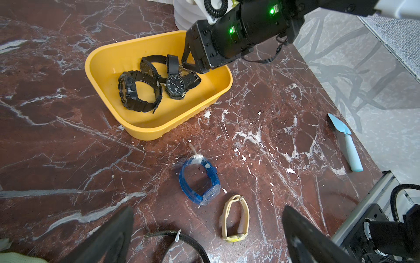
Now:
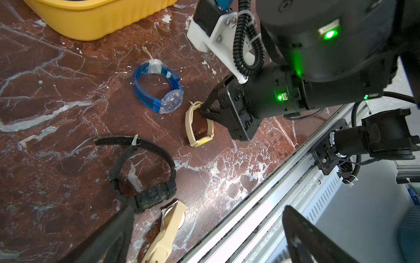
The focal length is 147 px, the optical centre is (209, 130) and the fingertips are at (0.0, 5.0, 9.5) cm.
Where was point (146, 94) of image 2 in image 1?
[187, 184]
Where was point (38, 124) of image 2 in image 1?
[104, 215]
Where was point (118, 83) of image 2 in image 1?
[167, 173]
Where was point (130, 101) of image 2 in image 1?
[175, 191]
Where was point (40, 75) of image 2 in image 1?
[113, 170]
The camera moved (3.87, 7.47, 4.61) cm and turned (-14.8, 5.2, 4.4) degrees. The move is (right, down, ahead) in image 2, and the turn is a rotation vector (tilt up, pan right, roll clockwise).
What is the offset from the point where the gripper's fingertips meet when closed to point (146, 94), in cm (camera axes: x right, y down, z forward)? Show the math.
Match in image 1: (187, 184)
Lens distortion: small, but non-square pixels can throw off triangulation
Estimated depth ≈ 19.8 cm
Right of the camera ≈ -8.4 cm
Down from the camera ≈ -4.5 cm
From the fingertips = (right, down, depth) - fingertips = (-8.4, -4.5, 19.8) - (0.0, 5.0, 9.5) = (-8.4, -9.5, 10.3) cm
Would the fingertips close on that exact spot? no
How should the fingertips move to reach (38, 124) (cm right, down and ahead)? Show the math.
Match in image 1: (104, 215)
Lens distortion: small
Corrected for the turn = (104, 215) rotated by (14.8, -5.2, -4.4) degrees = (102, 181)
Shift in x = 102 - 38 = 64 px
Pixels from centre = 102 - 209 = -107 px
Depth = (focal length * move right - pixels from centre * move ahead) / shift = (147 * 3.87 - (-107) * 4.61) / 64 = (568.89 - (-493.27)) / 64 = 1062.16 / 64 = 16.6 cm
Right of the camera = (x - centre x) * depth / focal length = (38 - 209) * 16.6 / 147 = -19.3 cm
Down from the camera = (y - centre y) * depth / focal length = (124 - 130) * 16.6 / 147 = -0.7 cm
From the fingertips = (right, down, depth) - fingertips = (-19.3, -0.7, 16.6) - (0.0, 5.0, 9.5) = (-19.3, -5.7, 7.1) cm
Would the fingertips close on that exact spot? no
